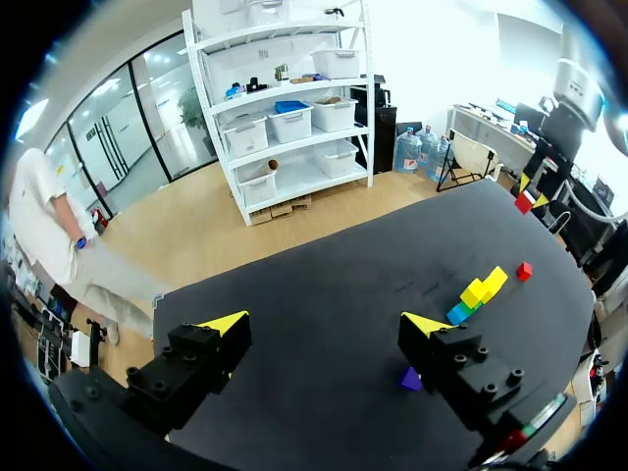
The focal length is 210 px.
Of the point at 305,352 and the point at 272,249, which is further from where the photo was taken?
the point at 272,249

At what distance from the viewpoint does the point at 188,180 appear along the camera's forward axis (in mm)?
2367

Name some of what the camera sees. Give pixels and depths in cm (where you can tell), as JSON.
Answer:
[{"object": "loose red cube", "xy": [525, 269]}, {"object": "purple cube", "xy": [410, 378], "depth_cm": 22.7}, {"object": "yellow cubes", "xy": [481, 287], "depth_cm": 24.2}, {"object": "table", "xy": [325, 286], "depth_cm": 37.9}]

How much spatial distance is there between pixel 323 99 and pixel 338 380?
6.045ft

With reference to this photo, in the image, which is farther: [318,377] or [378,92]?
[378,92]

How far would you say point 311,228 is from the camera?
153.2 centimetres

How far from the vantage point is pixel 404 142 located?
68.05 inches

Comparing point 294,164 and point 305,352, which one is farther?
point 294,164

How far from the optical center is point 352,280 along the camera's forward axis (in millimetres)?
382

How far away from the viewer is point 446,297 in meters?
0.33

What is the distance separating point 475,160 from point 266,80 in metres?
1.78

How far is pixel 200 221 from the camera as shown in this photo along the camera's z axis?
1724 millimetres

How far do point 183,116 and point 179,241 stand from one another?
1.79 m

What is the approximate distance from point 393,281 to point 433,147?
185.9 cm

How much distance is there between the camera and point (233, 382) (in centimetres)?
26.1

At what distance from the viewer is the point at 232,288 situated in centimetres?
38.5

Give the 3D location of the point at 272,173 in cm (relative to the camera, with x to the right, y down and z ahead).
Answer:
(-36.2, -47.0, 137.5)

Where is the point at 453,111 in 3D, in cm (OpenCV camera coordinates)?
(161.8, -159.6, 181.3)
